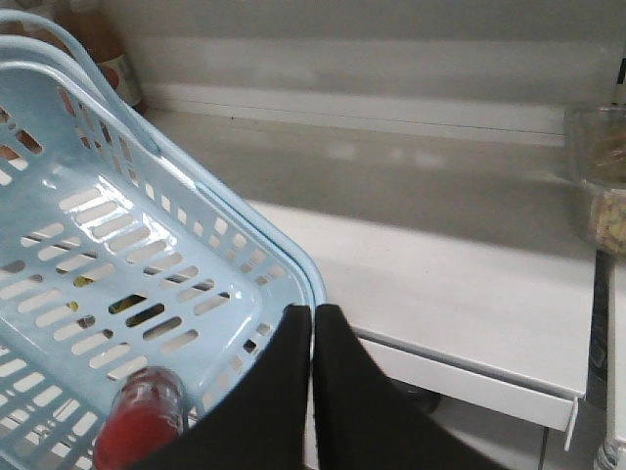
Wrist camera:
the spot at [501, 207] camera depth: 504 mm
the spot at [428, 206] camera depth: 522 mm
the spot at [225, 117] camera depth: 815 mm
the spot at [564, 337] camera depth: 362 mm
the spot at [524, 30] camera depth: 523 mm
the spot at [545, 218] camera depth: 479 mm
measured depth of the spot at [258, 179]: 624 mm
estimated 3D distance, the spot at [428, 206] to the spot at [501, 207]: 73 mm
